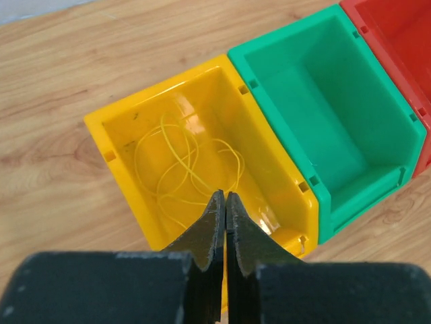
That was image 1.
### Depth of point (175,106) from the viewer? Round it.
25 centimeters

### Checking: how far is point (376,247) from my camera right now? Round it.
29 centimeters

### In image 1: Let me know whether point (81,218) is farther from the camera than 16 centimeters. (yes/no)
Yes

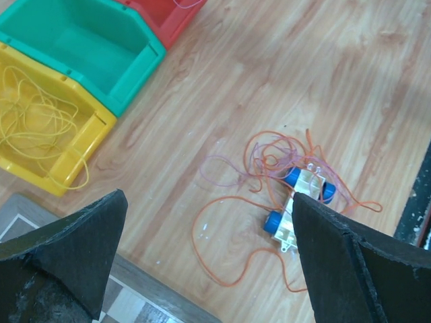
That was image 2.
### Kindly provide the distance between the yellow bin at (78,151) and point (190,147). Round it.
14 centimeters

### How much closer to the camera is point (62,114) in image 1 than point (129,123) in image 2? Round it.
12 centimeters

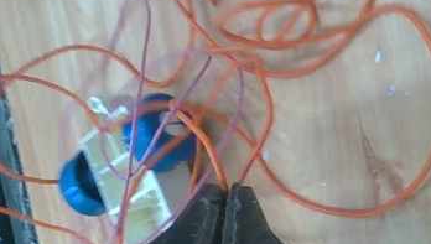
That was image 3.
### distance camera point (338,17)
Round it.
17 centimeters

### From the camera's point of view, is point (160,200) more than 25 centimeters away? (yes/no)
No

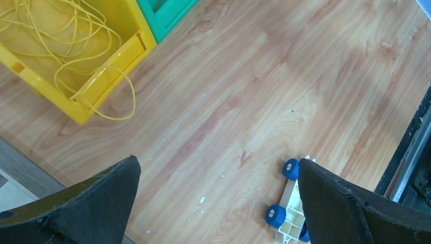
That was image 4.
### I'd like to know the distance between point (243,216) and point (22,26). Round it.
32 centimeters

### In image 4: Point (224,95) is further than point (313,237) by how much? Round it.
24 centimeters

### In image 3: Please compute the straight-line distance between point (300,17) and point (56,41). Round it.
14 centimeters

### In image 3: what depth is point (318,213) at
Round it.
18 centimeters

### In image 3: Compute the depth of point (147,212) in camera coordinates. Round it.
20 centimeters

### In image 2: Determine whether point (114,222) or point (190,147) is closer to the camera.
Point (114,222)

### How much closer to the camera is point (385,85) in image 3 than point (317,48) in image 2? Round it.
30 centimeters

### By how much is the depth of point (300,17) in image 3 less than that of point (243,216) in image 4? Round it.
17 centimeters

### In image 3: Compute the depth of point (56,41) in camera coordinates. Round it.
26 centimeters

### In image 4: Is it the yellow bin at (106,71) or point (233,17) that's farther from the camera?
Point (233,17)

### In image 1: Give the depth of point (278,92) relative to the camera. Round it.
32 centimeters

